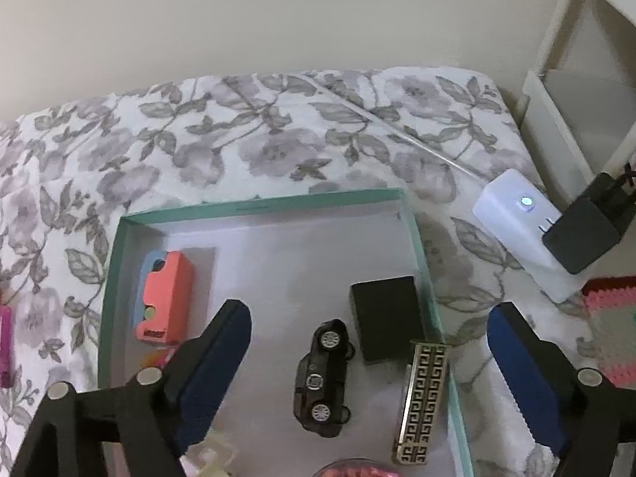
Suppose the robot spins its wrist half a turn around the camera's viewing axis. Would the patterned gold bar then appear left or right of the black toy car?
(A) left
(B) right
A

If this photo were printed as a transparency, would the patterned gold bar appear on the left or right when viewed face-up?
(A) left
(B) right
B

